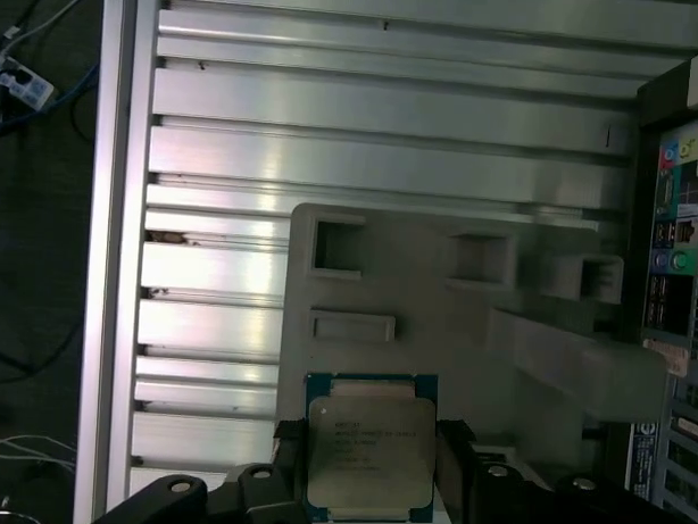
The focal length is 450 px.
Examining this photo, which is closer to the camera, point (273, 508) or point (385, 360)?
point (273, 508)

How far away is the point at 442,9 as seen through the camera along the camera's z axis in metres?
0.312

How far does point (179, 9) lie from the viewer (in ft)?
1.003

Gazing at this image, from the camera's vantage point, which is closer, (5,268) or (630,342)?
(630,342)

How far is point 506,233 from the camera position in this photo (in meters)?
0.272

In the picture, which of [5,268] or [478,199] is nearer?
[478,199]

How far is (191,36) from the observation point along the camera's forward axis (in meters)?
0.306

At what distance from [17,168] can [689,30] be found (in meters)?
1.320

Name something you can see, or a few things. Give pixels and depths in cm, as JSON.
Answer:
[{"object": "grey plastic tray", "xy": [435, 282], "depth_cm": 31.1}, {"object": "cpu", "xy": [371, 451], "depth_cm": 14.3}]

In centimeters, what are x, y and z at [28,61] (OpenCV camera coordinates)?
(-78.9, -49.4, 109.1)

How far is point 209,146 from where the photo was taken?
30.8 centimetres

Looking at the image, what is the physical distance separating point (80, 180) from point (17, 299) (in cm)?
34.0

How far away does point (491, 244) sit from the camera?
0.293m

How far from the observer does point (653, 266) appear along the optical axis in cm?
30.1

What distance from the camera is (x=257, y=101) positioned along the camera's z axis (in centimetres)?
30.8

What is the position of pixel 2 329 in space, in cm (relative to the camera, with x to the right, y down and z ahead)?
(-87.2, 16.9, 110.9)

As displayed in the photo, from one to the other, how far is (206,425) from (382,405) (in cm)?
21.4

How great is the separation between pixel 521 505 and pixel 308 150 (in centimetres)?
25.8
